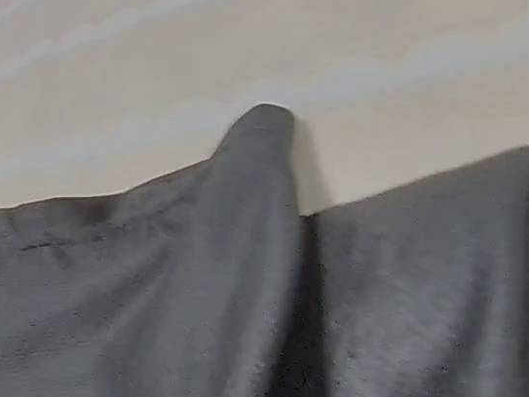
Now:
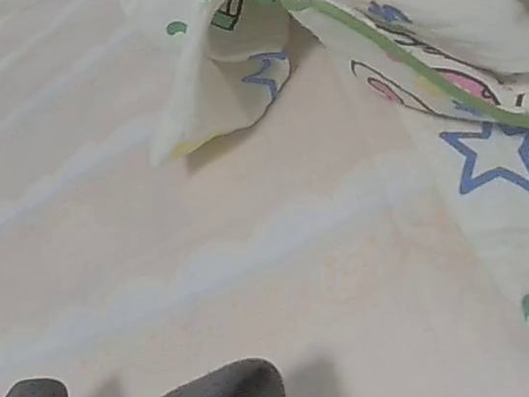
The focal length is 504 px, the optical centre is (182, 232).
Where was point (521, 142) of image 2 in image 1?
out of view
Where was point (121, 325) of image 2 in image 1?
[340, 93]
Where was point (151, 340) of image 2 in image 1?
[379, 107]
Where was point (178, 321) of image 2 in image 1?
[414, 93]
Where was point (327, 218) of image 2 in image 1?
out of view
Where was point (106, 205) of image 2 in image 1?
out of view
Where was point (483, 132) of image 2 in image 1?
out of view
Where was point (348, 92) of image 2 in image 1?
out of view
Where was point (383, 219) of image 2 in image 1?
out of view
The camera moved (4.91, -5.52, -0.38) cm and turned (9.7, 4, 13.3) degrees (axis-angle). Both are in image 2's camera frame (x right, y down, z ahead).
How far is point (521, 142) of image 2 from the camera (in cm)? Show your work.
Same point in image 1: out of view, so can't triangulate
Depth: about 10.0 cm
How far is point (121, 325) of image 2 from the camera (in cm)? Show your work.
Same point in image 1: (340, 93)
Lens distortion: too large to triangulate
Depth: about 15.9 cm
